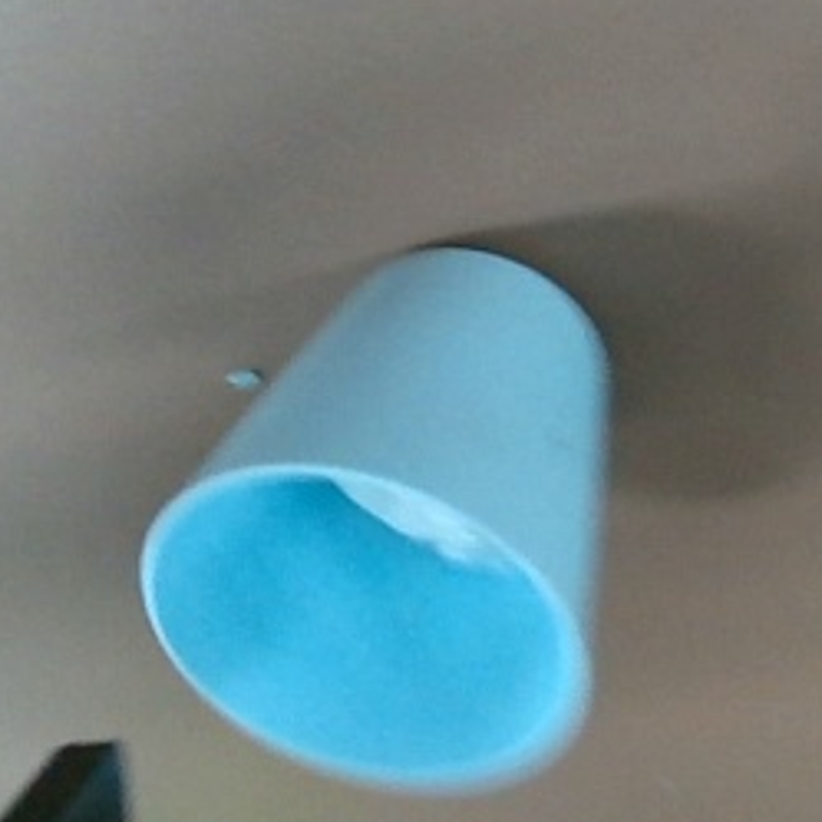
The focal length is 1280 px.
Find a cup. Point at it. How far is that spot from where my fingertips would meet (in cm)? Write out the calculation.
Where the fingertips would meet: pixel (491, 760), depth ≈ 16.4 cm
Cup: pixel (374, 569), depth ≈ 25.8 cm
Ahead = object depth - fingertip depth = 25.8 - 16.4 = 9.4 cm
Right of the fingertips ≈ -3.0 cm
Down from the fingertips ≈ -0.4 cm
Total distance = sqrt(ahead^2 + right^2 + down^2) = sqrt(9.4^2 + (-3.0)^2 + (-0.4)^2) = 9.9 cm
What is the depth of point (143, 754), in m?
0.409
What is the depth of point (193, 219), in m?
0.284
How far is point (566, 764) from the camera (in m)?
0.368
